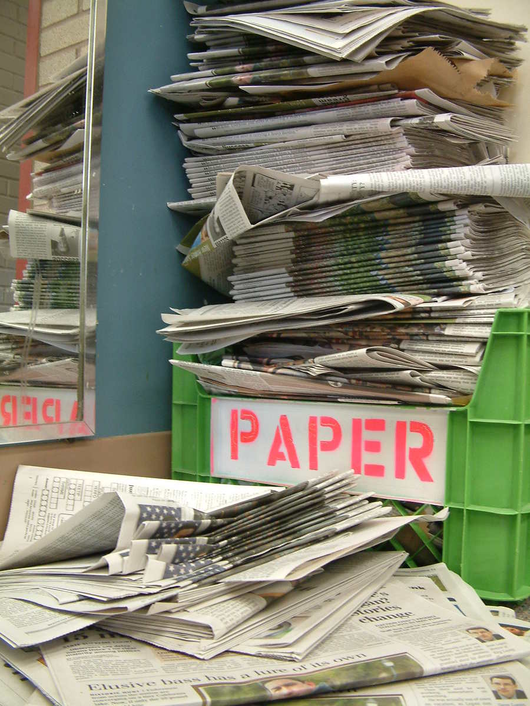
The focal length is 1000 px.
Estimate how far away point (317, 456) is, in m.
1.20
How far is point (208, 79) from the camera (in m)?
1.34
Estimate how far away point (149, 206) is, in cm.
139.0
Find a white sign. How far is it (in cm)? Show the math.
Pixel: (331, 444)
Opposite edges: (212, 433), (445, 455)
Span in the image = √((445 - 212)² + (455 - 433)²) = 234 px
Real span ≈ 28.0 cm
Depth = focal length × real span / span in the image = 1000 × 28.0 / 234 = 119.7 cm
